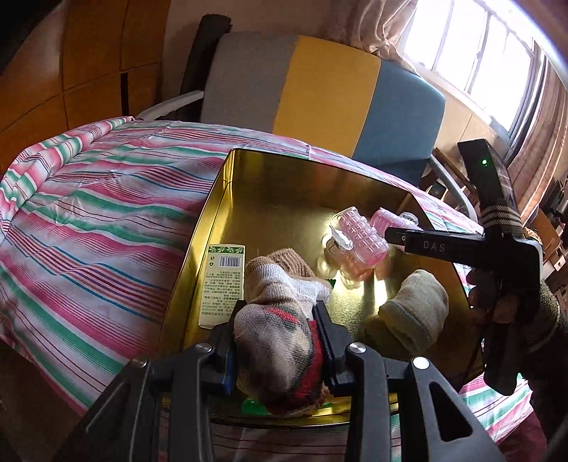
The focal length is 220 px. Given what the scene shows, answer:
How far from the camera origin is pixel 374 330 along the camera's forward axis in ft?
0.583

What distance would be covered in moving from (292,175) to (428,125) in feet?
3.023

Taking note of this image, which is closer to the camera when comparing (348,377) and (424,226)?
(348,377)

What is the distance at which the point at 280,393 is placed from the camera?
7.1cm

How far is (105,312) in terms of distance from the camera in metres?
0.141

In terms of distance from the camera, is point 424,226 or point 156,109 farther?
point 156,109

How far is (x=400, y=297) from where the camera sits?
17.0 cm

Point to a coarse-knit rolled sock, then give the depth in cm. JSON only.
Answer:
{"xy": [277, 320], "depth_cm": 8.8}

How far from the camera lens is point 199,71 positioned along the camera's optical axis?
753 millimetres

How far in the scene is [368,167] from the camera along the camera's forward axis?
421 mm

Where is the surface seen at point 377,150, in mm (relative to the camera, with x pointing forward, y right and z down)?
(833, 437, -434)

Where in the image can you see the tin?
[220, 199]

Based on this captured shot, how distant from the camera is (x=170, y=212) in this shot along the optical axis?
231 millimetres

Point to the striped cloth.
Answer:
(89,213)

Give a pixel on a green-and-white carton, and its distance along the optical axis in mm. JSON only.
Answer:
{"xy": [224, 284], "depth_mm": 150}

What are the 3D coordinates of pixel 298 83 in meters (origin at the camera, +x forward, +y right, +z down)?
(0.725, 0.080, -0.693)

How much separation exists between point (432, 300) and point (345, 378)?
14.4cm

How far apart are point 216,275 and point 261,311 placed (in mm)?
72

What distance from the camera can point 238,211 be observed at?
0.250 meters

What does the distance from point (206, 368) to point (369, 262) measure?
0.577 feet

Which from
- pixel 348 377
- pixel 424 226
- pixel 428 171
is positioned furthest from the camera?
pixel 428 171
